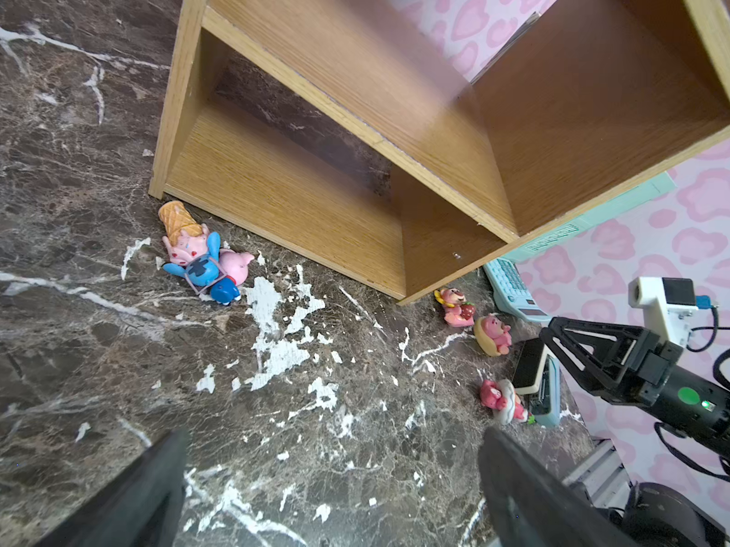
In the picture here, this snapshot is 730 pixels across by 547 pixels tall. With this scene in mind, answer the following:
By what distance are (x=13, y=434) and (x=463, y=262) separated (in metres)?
0.39

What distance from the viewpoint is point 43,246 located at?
0.20 meters

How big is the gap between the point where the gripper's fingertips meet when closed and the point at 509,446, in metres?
0.05

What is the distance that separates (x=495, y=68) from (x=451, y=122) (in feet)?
0.55

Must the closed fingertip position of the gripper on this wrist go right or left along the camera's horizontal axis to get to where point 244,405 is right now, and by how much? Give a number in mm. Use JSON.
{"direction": "left", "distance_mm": 94}

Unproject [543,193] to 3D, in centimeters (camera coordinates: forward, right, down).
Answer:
(30.9, 16.7, -7.1)

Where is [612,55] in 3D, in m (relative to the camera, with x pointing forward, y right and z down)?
(0.301, 0.222, -0.185)

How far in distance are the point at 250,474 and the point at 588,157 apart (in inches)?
14.89

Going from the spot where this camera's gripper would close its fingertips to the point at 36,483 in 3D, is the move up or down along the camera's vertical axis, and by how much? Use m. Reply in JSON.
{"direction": "down", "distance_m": 0.066}

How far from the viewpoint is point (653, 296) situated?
0.38 meters

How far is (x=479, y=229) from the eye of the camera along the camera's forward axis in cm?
35.3

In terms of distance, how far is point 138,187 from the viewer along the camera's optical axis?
265 mm

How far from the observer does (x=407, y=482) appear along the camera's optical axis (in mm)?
328

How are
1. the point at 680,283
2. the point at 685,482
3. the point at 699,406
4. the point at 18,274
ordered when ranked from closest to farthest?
the point at 18,274
the point at 699,406
the point at 680,283
the point at 685,482

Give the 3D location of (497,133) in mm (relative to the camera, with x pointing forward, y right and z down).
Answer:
(384, 156, -157)

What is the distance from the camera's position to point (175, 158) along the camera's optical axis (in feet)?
0.86

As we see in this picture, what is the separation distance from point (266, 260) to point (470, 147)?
0.24 m

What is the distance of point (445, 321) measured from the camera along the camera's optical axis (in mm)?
487

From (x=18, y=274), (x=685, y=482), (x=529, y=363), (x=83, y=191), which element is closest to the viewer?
(x=18, y=274)

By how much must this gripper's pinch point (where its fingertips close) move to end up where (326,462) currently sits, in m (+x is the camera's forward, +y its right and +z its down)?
(0.185, -0.027, 0.113)

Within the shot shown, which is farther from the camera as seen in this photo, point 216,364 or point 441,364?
point 441,364

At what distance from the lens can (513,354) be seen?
22.62 inches

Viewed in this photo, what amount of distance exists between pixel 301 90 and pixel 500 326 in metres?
0.44

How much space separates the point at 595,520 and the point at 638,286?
1.423ft

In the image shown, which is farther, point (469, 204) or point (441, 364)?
point (441, 364)

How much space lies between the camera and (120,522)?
0.06 m

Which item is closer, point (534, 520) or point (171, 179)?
point (534, 520)
